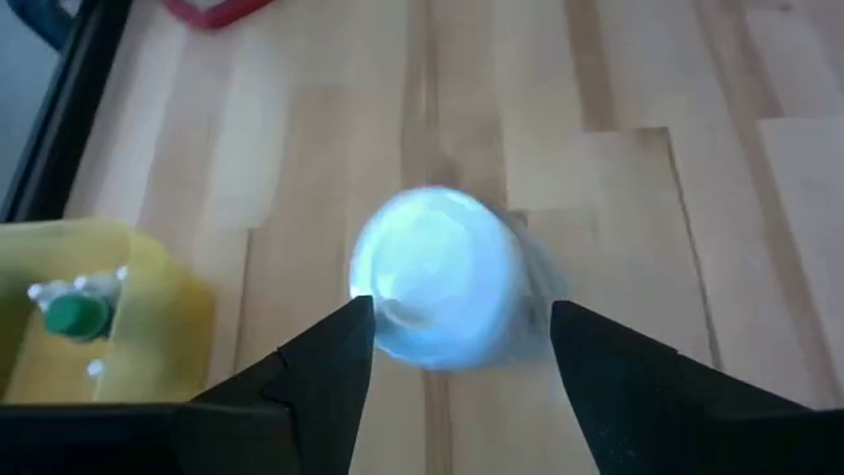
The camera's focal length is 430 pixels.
How far back from the lens is the white cap at x=434, y=279? No need to be exact.
13 centimeters.
